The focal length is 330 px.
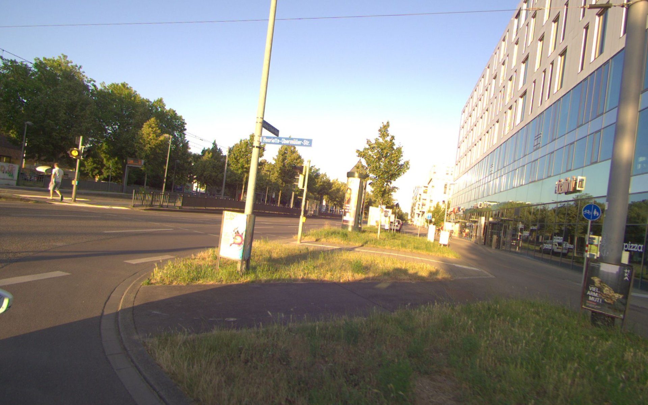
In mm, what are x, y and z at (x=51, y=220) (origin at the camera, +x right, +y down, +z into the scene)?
(-7572, 235, 9212)

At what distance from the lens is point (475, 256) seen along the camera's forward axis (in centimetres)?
1935

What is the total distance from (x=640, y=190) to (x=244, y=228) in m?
16.1

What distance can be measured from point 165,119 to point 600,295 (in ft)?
195

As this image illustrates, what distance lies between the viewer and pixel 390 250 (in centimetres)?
1397

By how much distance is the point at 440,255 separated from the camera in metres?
15.9

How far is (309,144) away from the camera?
6466mm

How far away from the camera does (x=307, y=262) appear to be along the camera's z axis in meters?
7.76

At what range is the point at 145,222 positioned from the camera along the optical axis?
1228cm

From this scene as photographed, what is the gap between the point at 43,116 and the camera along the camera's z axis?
35158 mm

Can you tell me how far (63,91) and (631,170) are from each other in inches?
1902

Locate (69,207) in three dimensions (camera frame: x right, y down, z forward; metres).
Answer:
(-9.93, -0.14, 12.89)

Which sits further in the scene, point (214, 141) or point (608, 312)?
point (214, 141)

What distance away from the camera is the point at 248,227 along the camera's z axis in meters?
6.47

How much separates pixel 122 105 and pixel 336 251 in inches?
2109

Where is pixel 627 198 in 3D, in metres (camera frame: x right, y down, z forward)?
(5.39, -0.22, 5.93)

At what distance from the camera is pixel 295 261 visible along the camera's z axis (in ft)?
27.7

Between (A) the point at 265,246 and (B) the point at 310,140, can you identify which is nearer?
(B) the point at 310,140

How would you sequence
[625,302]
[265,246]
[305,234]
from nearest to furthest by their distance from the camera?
1. [625,302]
2. [265,246]
3. [305,234]

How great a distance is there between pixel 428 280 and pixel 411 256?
409 centimetres

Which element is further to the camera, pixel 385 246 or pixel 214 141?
pixel 214 141

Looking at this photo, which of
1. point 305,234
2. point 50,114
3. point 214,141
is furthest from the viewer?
point 214,141

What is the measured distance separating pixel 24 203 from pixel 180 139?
49064mm
